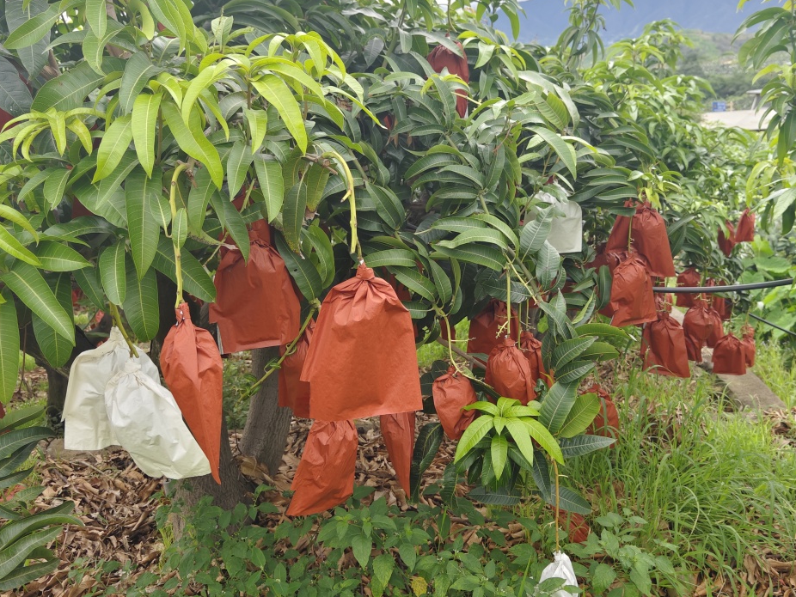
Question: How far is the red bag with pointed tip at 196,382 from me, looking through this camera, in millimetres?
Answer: 1177 millimetres.

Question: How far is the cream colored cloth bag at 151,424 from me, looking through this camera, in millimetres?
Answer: 1168 millimetres.

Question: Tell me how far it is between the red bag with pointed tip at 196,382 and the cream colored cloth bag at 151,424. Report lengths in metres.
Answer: 0.086 metres.

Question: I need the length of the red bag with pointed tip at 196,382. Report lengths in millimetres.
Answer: 269 millimetres.

